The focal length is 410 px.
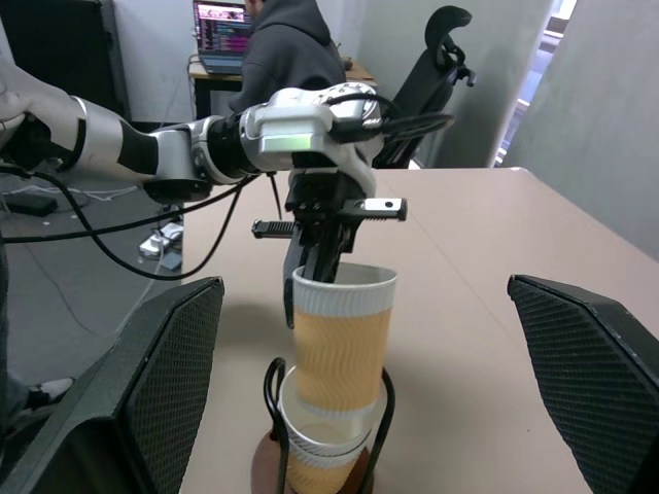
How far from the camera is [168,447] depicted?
0.223ft

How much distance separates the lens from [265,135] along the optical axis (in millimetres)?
254

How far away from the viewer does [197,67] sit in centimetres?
156.4

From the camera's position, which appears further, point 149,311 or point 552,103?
point 552,103

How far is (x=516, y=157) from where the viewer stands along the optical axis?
1159 mm

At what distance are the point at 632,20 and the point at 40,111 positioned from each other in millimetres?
1101

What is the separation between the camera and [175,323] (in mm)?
74

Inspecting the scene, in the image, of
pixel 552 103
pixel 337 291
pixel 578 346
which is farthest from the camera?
pixel 552 103

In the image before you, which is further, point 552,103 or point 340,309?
point 552,103

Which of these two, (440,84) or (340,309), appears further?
(440,84)

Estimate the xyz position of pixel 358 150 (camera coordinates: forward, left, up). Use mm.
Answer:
(281, -24, 66)

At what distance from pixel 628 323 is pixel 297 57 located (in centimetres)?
123.2

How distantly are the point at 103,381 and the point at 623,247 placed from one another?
0.849 m

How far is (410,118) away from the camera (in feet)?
0.862

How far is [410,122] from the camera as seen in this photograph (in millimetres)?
262

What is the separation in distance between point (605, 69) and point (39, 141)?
3.583 ft

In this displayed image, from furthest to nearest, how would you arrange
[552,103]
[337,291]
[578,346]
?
[552,103]
[337,291]
[578,346]

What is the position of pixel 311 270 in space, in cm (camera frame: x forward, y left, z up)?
(28.6, 0.9, -1.6)

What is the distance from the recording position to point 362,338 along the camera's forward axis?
9.68 inches

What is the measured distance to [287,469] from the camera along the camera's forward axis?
0.294 m

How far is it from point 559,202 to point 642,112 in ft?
0.864

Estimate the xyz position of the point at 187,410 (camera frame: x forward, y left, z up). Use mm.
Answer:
(77, 26, -31)

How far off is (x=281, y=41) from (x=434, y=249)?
2.756ft
